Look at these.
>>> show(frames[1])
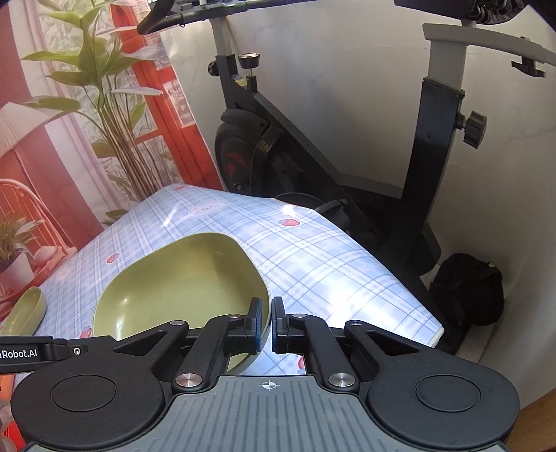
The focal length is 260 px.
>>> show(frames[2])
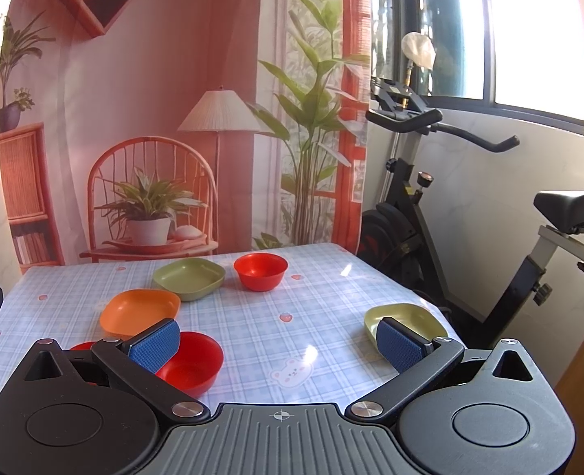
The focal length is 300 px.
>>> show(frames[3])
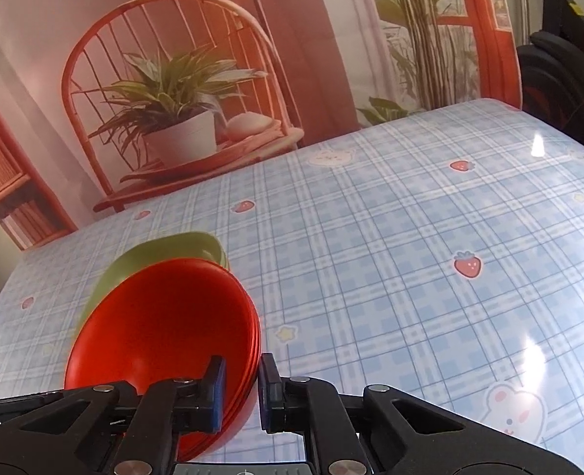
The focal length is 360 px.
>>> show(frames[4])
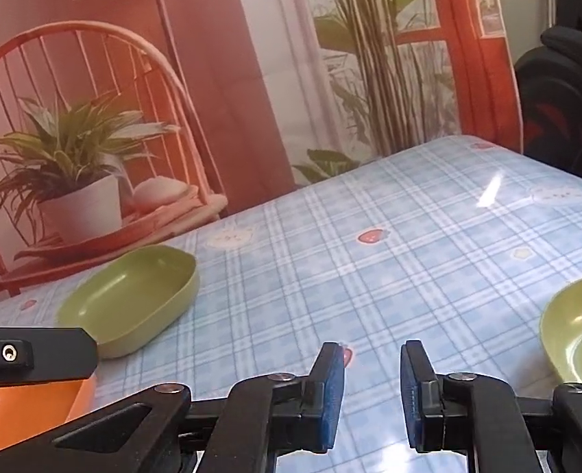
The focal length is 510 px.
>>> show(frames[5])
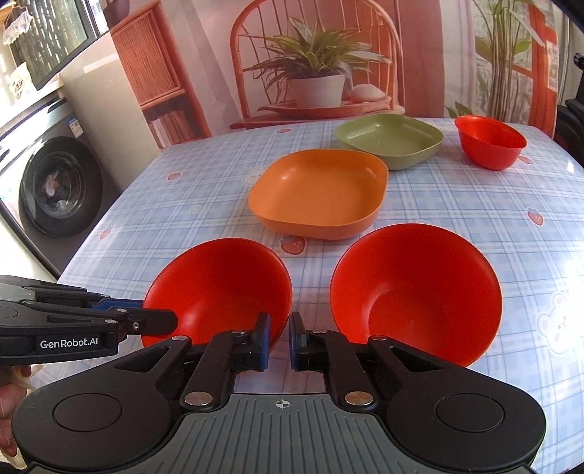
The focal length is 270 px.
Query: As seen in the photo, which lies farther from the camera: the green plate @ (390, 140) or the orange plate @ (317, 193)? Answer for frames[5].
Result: the green plate
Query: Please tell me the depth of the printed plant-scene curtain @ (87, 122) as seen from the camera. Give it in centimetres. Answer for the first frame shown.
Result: approx. 50.8 cm
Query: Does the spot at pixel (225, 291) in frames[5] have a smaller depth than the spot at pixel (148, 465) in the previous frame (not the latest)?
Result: no
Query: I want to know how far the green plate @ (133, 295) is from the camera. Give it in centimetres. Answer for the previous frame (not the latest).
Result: approx. 51.8 cm
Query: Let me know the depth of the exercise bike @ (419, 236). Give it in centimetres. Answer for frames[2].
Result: approx. 94.6 cm
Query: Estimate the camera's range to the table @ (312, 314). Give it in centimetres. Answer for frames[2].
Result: approx. 57.5 cm
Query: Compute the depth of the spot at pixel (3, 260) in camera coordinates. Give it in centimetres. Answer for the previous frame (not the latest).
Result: approx. 78.4 cm
